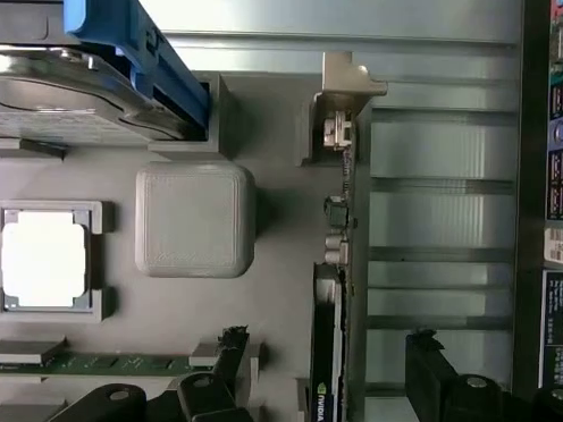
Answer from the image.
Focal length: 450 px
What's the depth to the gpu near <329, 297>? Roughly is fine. Approximately 7 in
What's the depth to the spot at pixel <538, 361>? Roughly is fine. Approximately 9 in
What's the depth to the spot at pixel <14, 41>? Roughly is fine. Approximately 4 in
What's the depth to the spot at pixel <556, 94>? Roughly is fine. Approximately 9 in
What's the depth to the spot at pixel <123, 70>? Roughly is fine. Approximately 5 in
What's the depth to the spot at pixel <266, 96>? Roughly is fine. Approximately 10 in
